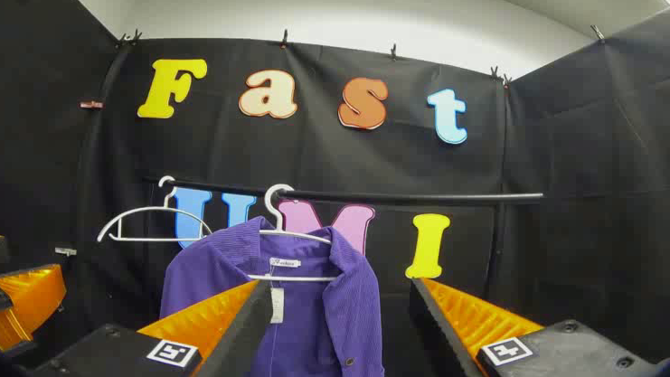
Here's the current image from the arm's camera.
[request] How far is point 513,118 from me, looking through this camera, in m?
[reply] ~1.204m
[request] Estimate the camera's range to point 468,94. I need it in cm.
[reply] ~119.8cm
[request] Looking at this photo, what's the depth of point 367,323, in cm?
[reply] ~52.9cm
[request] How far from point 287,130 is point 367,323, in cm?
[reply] ~79.7cm
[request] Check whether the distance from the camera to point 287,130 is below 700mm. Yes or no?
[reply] no
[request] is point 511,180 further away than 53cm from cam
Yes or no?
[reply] yes
